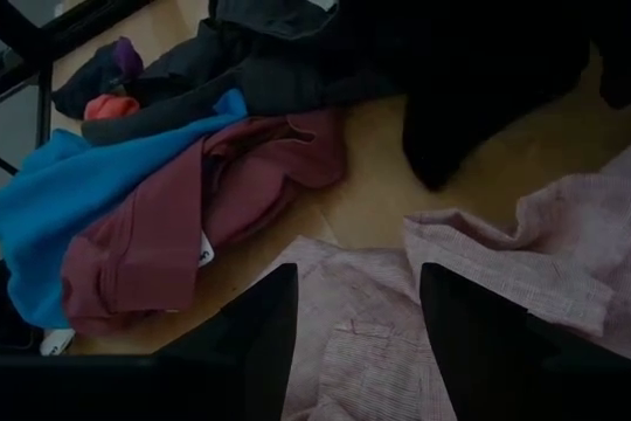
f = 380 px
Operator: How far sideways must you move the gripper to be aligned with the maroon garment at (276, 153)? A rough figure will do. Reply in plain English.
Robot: The off-center distance of the maroon garment at (276, 153) from the gripper centerline is 4 centimetres left.
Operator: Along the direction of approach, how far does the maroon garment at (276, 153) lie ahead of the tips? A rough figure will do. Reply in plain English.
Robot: The remaining forward travel before the fingers are even with the maroon garment at (276, 153) is 17 centimetres.
